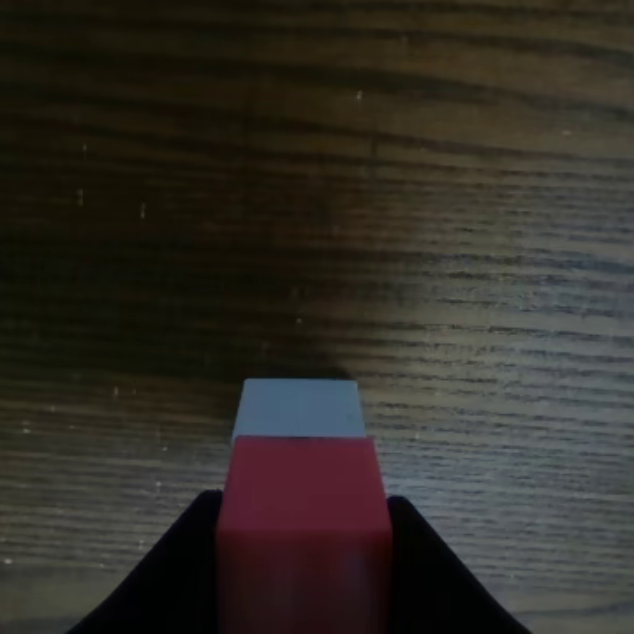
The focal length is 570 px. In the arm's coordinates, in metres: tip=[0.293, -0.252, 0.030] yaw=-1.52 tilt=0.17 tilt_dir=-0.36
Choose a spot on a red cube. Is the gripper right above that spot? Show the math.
Red cube: pixel (303, 479)
Where the gripper would land: (297, 529)
Error right in the picture ≈ 0.001 m
Error up in the picture ≈ 0.010 m
Picture right, in the arm's axes = (cos(yaw), sin(yaw)) = (cos(-1.52), sin(-1.52)) = (0.051, -0.999)
Picture up, in the arm's axes = (-sin(yaw), cos(yaw)) = (0.999, 0.051)
Move = error right × picture right + error up × picture up = 0.001 × (0.051, -0.999) + 0.010 × (0.999, 0.051) = (0.010, 0.000) m
New position = tip + move = (0.293, -0.252) + (0.010, 0.000) = (0.303, -0.252) m
Distance to move = √(0.010² + 0.000²) = 0.010 m
Lined up (within 0.02 m)? 0.010 < 0.02, so yes
